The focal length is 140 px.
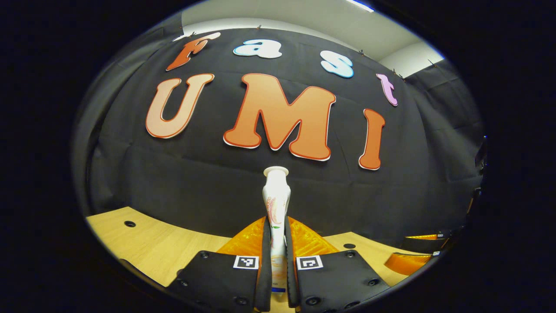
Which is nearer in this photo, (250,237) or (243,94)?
(250,237)

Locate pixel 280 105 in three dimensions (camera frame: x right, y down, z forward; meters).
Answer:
(0.009, -0.237, 0.492)

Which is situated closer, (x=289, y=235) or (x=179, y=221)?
(x=289, y=235)

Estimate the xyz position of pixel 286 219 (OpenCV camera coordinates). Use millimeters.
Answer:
(8, 65, 123)

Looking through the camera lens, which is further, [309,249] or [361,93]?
[361,93]

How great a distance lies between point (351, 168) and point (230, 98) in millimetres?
606

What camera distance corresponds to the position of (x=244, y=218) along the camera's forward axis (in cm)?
47.8

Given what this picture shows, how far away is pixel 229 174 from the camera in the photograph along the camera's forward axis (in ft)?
1.514

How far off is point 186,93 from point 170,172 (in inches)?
14.51

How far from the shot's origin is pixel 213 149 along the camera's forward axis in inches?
17.60

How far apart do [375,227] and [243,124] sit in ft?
3.280

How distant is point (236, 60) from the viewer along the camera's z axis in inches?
18.05

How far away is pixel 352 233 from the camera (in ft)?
1.987

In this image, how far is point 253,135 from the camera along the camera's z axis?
0.469 m

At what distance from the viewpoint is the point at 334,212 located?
22.05 inches

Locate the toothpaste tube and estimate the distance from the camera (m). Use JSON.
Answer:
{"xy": [276, 198], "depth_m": 0.132}

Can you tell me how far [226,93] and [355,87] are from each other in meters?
0.653

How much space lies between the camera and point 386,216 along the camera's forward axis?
0.639 metres
